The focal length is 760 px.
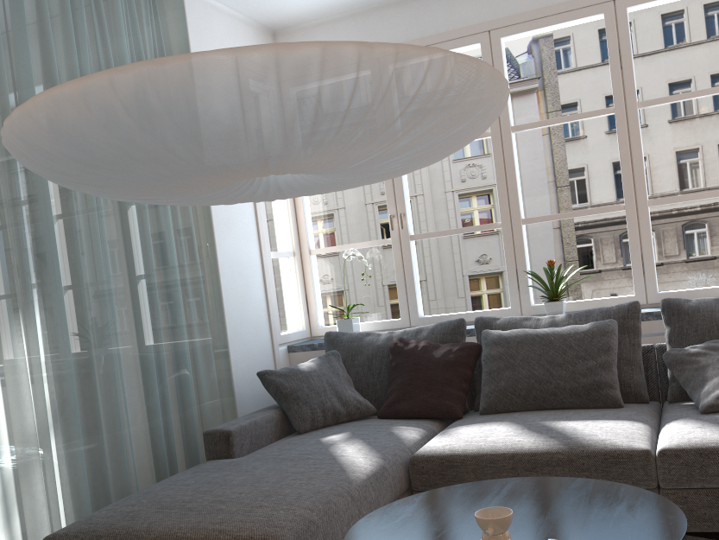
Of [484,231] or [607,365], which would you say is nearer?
[607,365]

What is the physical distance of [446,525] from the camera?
1937 millimetres

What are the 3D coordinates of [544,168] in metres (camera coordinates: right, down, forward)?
(14.17, -7.72, 58.73)

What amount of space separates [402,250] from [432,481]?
191cm

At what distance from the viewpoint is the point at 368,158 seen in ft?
6.84

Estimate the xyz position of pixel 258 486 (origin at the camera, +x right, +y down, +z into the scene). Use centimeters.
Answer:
(-37, 78, 273)

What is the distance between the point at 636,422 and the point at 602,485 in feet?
3.42

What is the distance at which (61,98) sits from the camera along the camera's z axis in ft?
5.73

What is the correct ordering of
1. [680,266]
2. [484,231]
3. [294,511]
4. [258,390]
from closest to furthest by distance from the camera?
1. [294,511]
2. [258,390]
3. [680,266]
4. [484,231]

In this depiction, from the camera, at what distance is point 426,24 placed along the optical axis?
15.0 ft

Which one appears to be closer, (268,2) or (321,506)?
(321,506)

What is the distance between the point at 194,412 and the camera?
12.3ft

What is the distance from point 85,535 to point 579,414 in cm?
205

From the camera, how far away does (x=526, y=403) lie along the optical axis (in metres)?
3.50

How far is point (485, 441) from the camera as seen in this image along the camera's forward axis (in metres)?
3.07

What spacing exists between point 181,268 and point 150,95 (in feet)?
7.18

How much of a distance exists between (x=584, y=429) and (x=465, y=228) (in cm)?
178

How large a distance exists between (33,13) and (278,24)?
6.42 ft

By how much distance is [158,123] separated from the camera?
175cm

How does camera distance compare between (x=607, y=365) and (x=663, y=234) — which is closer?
(x=607, y=365)

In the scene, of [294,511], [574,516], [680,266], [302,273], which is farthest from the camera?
[680,266]

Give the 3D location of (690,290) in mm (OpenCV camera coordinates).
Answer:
(1769, 111, 4034)

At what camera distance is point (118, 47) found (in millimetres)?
3584
